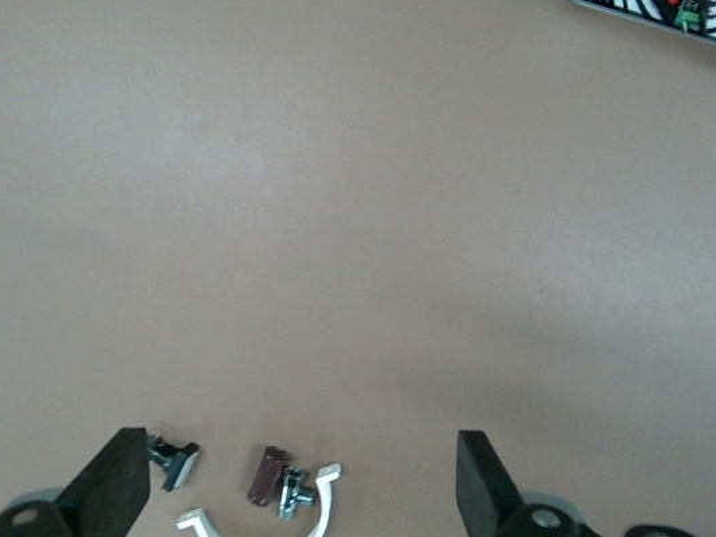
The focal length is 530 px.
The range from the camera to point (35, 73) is 57.5 centimeters.
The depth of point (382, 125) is 58.2 centimeters.
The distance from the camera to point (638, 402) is 61.0 centimeters.
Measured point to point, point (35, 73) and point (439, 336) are 54.8 centimeters apart.
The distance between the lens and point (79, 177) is 58.5 centimeters.
